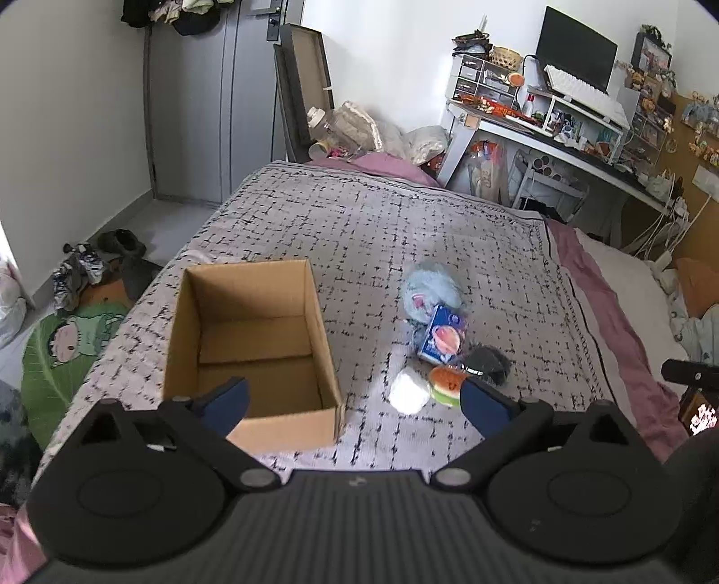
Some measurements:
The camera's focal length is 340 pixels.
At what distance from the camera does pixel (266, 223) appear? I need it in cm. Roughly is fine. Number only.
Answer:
62
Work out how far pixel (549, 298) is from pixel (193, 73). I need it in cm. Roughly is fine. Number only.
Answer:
160
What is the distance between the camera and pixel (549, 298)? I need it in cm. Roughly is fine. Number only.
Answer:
56
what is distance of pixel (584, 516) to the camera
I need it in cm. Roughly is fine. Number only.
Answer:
4
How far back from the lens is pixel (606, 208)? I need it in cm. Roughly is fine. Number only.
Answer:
121
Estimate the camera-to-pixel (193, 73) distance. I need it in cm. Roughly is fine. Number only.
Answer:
112
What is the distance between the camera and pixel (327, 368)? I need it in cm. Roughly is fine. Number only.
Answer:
31
